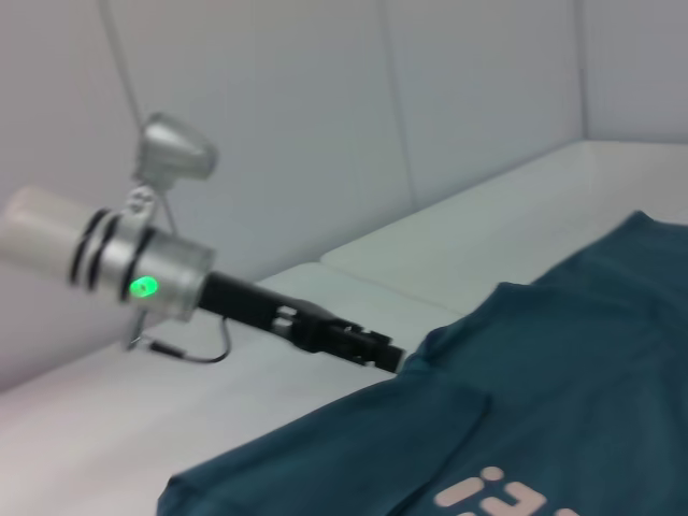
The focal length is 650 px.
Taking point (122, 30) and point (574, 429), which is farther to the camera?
point (122, 30)

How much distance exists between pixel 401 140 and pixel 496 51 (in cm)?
22.3

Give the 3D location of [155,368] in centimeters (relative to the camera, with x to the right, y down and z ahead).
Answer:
(-22.0, 12.1, 73.7)

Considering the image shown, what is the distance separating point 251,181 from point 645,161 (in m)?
0.607

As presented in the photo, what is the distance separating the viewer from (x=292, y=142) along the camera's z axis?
3.013 feet

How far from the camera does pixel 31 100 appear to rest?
2.405 feet

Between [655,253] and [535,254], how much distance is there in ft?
0.431

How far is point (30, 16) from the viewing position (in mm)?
707

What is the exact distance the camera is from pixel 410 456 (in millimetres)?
487

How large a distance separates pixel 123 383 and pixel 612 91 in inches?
36.38

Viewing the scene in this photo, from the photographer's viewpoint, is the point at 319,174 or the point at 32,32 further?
the point at 319,174

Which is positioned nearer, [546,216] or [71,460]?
[71,460]

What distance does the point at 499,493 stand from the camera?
0.433m

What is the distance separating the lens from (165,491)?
1.680 ft

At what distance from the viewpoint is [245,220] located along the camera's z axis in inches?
35.91

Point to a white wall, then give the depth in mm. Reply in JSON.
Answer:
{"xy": [321, 129], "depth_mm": 937}

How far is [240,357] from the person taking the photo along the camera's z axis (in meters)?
0.711

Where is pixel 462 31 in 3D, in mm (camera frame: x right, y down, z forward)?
(174, -357, 1019)
